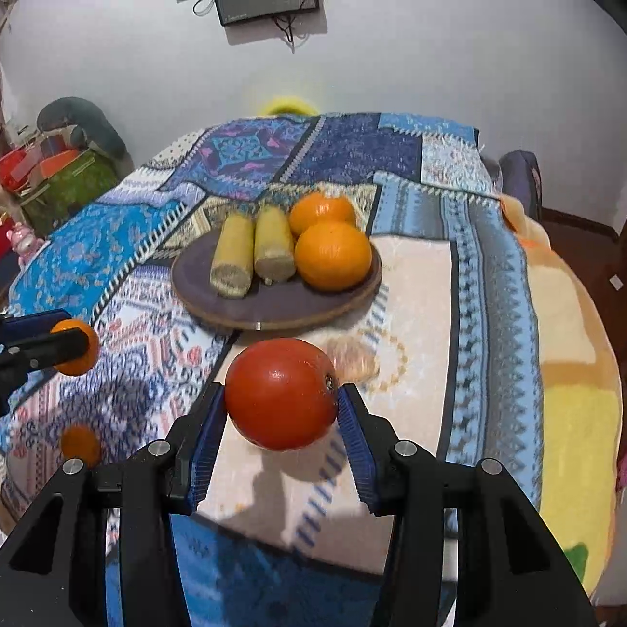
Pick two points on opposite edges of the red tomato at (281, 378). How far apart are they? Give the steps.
True size ~ 4.7 cm
Endpoints: (281, 337), (281, 451)
Size in pixels = 451 - 337 = 114 px
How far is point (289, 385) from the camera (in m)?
0.11
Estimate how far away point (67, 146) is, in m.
1.04
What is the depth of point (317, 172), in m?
0.41
